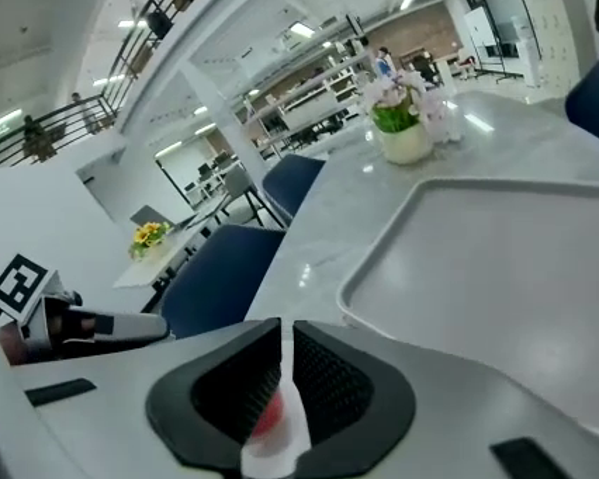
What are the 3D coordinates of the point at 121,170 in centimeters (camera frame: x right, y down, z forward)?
(-441.9, -163.9, 415.0)

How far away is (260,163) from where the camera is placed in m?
3.027

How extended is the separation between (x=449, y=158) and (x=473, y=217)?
0.727 feet

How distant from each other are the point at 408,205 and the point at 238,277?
38.5cm

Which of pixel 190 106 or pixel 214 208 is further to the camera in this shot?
pixel 190 106

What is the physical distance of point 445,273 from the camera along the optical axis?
8.37 inches

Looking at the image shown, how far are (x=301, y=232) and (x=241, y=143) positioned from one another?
2.843m

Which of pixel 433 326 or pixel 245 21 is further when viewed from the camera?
pixel 245 21

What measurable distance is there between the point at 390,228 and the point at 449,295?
0.121 meters

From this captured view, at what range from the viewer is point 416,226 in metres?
0.284

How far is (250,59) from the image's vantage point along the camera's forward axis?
1953mm

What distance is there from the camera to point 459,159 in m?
0.362

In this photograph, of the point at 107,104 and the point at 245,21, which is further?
the point at 107,104

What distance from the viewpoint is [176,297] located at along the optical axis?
0.385 meters

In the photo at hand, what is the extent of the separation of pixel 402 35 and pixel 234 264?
784.8cm

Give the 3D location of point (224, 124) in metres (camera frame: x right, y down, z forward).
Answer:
(-1.063, -1.628, 2.658)

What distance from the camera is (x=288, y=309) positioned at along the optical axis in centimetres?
31.4

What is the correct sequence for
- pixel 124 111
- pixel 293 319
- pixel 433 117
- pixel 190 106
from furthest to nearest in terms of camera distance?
1. pixel 190 106
2. pixel 124 111
3. pixel 433 117
4. pixel 293 319

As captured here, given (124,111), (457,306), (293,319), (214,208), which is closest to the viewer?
(457,306)

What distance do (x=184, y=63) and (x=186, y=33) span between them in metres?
0.424

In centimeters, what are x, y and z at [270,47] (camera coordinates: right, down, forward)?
(-32.0, -229.1, 195.6)

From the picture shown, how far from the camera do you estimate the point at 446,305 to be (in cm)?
18.7

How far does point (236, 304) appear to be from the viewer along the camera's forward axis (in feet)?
1.500
